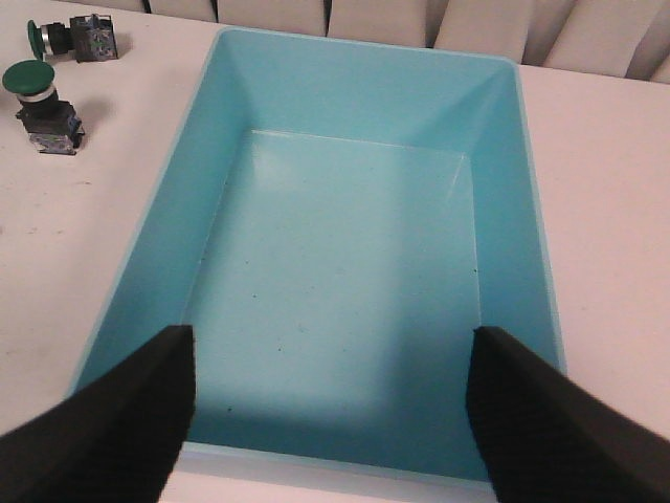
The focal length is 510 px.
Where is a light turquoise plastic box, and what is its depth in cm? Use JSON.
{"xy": [342, 220], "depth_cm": 42.6}
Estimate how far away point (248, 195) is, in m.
0.44
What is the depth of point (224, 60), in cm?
41.3
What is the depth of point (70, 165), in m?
0.45
